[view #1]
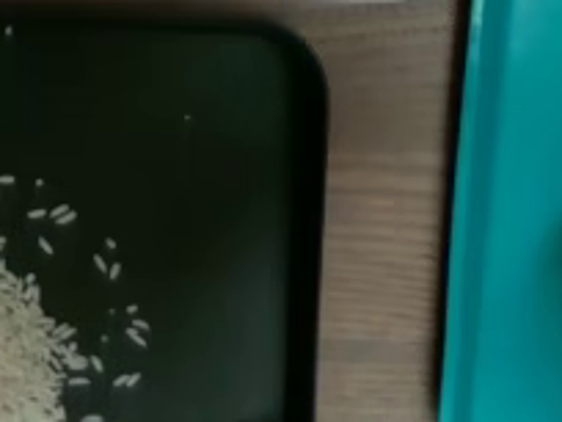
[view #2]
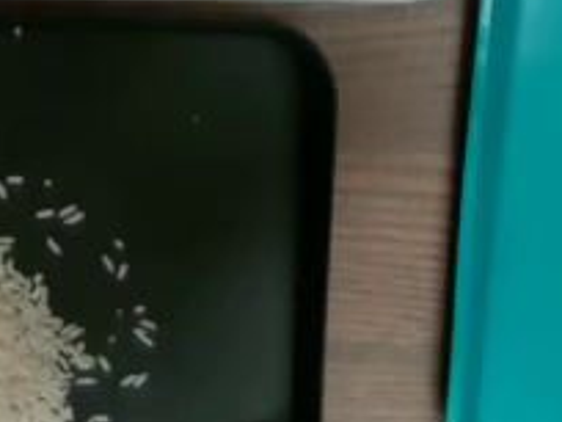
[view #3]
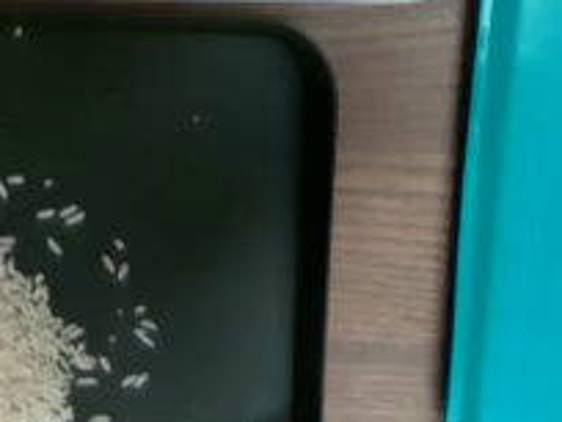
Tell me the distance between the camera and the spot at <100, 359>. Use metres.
The spot at <100, 359> sits about 0.344 metres away.
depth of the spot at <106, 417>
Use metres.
About 0.351 metres from the camera.
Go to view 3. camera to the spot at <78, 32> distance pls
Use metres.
I'd say 0.310 metres.
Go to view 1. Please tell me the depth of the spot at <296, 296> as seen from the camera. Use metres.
0.336 metres, roughly.
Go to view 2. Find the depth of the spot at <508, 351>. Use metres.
It's roughly 0.341 metres from the lens.
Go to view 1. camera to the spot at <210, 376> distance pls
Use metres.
It's 0.346 metres away.
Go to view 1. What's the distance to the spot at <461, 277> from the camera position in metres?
0.327 metres from the camera.
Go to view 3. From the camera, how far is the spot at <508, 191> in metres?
Somewhere near 0.323 metres.
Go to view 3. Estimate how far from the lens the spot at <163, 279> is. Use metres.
Roughly 0.335 metres from the viewpoint.
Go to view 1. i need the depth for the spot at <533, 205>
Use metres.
Roughly 0.324 metres from the viewpoint.
